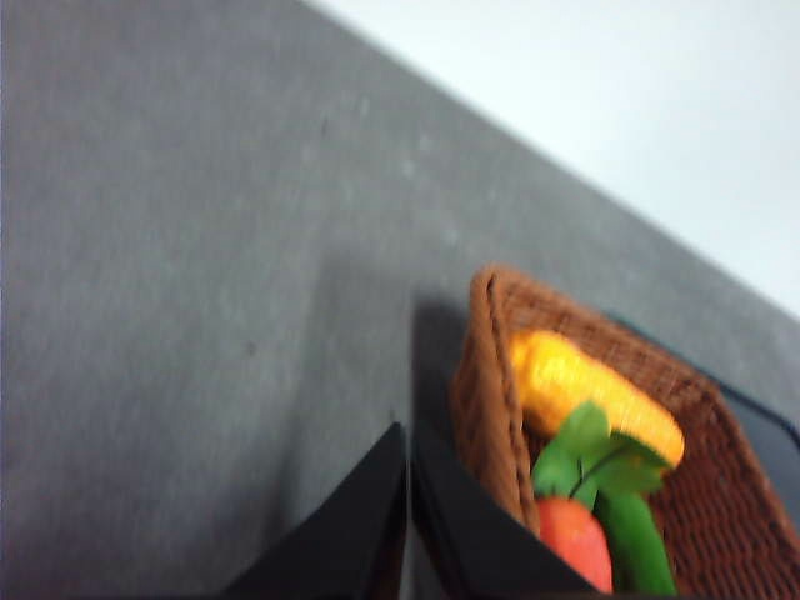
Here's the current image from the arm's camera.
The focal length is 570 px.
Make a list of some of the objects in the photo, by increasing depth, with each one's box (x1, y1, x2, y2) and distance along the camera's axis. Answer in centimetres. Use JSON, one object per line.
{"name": "red tomato", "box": [538, 498, 612, 592], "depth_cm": 21.8}
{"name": "green cucumber", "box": [595, 494, 678, 595], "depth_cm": 23.6}
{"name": "green leaf", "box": [532, 439, 580, 496], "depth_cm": 23.9}
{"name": "green leaf", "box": [556, 401, 610, 458], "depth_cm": 24.2}
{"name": "green leaf", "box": [591, 459, 662, 496], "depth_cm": 24.5}
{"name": "green leaf", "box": [610, 431, 671, 469], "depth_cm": 24.7}
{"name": "yellow corn", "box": [510, 331, 684, 468], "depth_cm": 27.8}
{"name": "brown wicker basket", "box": [450, 266, 800, 599], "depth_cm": 30.6}

